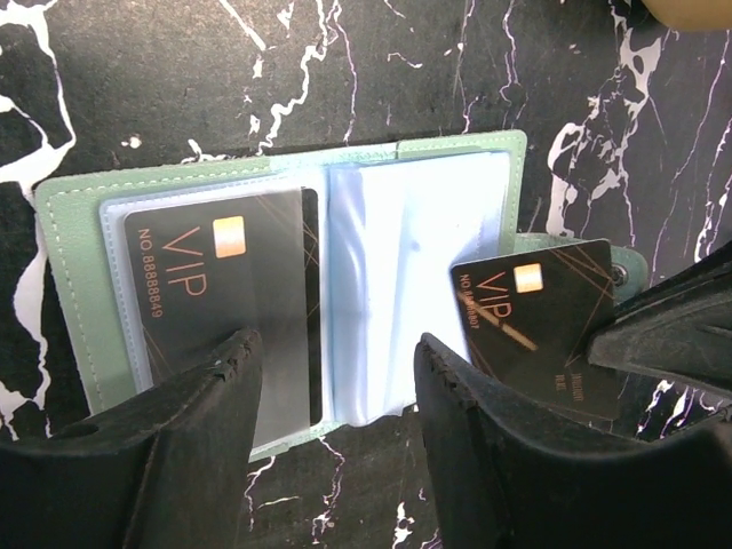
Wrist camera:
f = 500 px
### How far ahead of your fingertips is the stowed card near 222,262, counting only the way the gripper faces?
Approx. 0.4 inches.

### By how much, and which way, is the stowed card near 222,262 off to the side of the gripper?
1.2 inches to the left to line up with the stowed card near 222,262.

